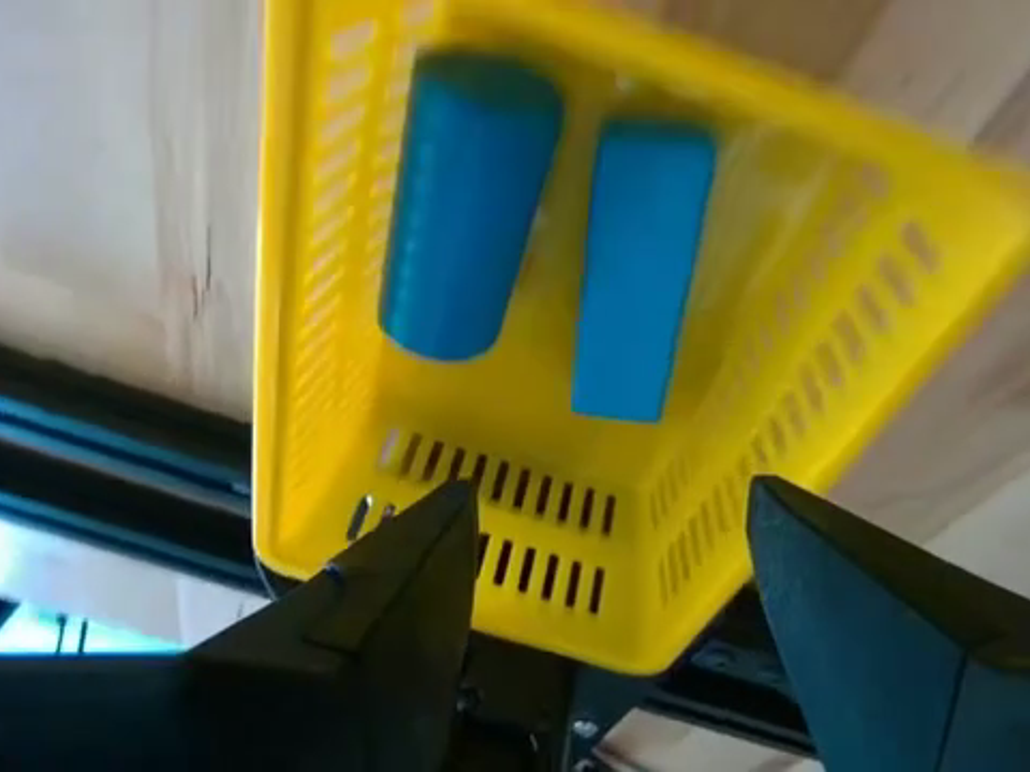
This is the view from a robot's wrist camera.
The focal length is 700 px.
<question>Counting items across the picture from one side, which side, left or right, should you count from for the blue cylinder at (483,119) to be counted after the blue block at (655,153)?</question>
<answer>right</answer>
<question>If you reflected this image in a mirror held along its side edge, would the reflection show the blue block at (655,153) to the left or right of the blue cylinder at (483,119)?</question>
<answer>left</answer>
